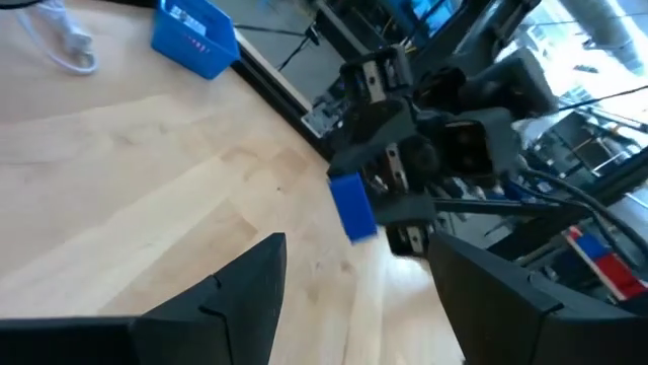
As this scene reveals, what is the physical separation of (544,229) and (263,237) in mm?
489

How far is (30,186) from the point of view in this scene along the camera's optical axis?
0.214m

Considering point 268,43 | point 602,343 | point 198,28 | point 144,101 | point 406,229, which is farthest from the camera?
point 268,43

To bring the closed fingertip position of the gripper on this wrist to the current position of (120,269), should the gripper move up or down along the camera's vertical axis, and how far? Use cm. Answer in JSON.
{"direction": "down", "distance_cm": 3.7}

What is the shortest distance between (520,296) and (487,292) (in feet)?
0.036

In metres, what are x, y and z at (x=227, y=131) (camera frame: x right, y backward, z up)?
(-0.129, -0.427, 0.071)

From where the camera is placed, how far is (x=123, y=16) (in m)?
0.430

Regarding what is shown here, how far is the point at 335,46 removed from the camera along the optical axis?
3.377ft

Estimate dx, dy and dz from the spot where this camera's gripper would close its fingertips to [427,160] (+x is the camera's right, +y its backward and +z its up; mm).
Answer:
(72, -158, 40)

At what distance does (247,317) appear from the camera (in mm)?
69

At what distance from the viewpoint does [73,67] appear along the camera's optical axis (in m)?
0.305

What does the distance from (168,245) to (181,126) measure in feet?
0.536

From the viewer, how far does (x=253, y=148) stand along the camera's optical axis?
44.6 cm

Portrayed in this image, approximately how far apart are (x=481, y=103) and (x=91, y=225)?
0.325 metres

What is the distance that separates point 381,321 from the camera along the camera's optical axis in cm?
39.3

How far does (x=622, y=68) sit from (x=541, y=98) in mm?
4399

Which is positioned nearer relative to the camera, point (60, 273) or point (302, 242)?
point (60, 273)

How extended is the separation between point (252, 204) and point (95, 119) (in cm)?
16.6

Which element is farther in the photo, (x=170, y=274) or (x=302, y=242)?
(x=302, y=242)

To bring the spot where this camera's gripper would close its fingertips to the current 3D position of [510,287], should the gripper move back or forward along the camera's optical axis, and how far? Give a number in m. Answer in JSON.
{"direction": "back", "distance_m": 0.043}

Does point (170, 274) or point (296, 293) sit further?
point (296, 293)

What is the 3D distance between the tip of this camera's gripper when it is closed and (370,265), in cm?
36.9

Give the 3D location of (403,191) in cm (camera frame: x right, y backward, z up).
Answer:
(6.5, -27.6, -0.4)

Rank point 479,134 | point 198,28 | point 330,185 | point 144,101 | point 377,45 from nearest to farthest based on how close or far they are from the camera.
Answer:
1. point 330,185
2. point 479,134
3. point 144,101
4. point 198,28
5. point 377,45

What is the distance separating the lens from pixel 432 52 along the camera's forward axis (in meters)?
0.506

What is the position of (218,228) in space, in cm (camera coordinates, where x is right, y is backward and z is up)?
(-10.1, -30.7, -4.0)

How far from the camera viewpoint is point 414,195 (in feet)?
0.846
